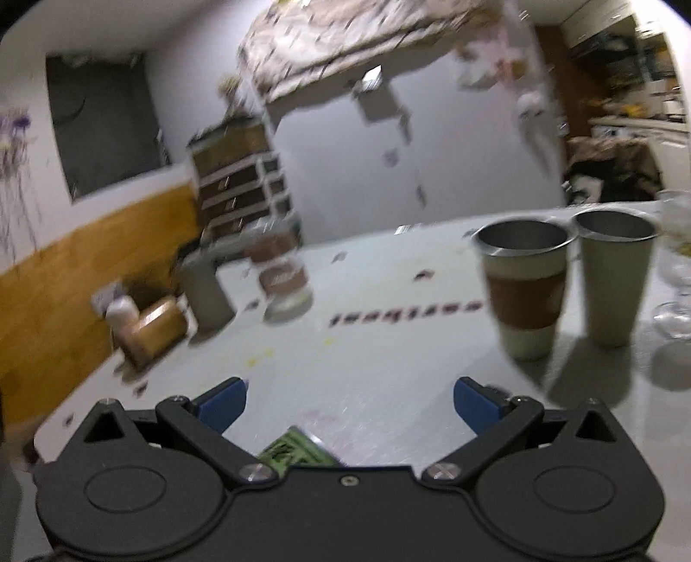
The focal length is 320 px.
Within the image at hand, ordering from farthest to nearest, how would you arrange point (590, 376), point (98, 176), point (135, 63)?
point (135, 63), point (98, 176), point (590, 376)

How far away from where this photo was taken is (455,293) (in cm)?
37.4

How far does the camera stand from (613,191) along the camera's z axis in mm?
849

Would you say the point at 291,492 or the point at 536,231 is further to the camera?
the point at 536,231

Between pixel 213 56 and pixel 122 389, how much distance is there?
4.849 feet

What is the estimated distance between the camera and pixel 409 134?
108.4cm

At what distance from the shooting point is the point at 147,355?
0.424m

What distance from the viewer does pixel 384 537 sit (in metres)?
0.040

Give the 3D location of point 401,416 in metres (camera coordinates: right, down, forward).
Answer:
(0.038, 0.090, 0.235)

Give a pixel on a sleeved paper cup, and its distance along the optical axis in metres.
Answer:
(525,294), 0.206 metres

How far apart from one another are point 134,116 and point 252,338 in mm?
1596

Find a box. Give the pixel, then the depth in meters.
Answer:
(151, 329), 0.437 meters

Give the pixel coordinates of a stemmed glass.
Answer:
[678, 277]

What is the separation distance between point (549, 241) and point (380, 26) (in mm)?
1139

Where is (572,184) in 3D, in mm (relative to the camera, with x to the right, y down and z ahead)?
(843, -444, 966)

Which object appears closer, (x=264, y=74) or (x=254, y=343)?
(x=254, y=343)

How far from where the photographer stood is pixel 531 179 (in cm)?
101.6

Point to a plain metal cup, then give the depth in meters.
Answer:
(616, 277), 0.179 meters

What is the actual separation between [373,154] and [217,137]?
64.7 cm

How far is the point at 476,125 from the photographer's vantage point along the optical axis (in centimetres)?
98.9

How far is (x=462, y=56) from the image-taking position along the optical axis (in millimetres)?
861
